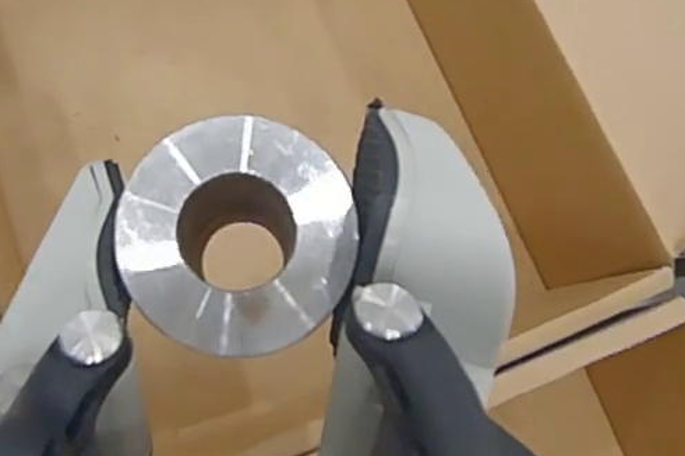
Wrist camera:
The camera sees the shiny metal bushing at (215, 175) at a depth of 10.8 centimeters.
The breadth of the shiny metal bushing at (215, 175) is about 3.8 centimeters.
